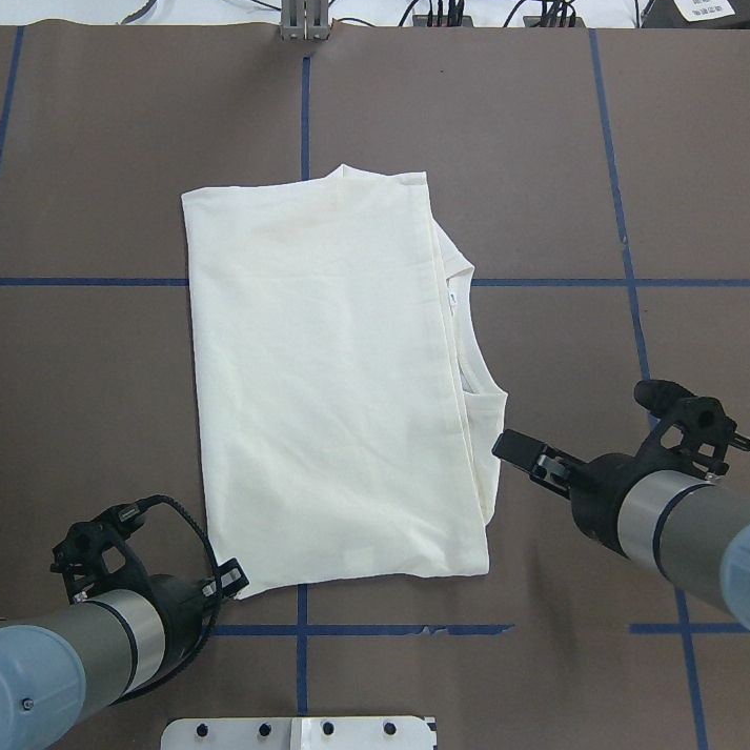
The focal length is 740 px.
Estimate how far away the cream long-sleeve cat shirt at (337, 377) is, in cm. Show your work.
Actual size ~ 32.3 cm
Endpoints: (197, 390), (477, 364)
Apparent size = sqrt((477 - 197)**2 + (390 - 364)**2) = 281 px
Depth = focal length * actual size / apparent size = 740 * 32.3 / 281 = 85.1 cm
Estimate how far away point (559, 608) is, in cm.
76.6
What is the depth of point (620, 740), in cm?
72.5
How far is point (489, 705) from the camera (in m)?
0.734
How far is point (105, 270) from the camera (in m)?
0.899
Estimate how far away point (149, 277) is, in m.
0.897
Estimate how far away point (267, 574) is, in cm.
76.2
